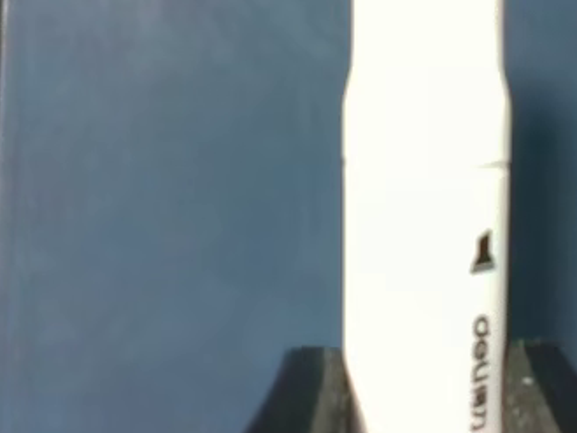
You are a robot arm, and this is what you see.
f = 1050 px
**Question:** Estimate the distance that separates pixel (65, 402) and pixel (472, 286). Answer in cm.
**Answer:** I get 7.6 cm.

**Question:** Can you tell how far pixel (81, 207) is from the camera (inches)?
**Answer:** Maybe 6.3 in.

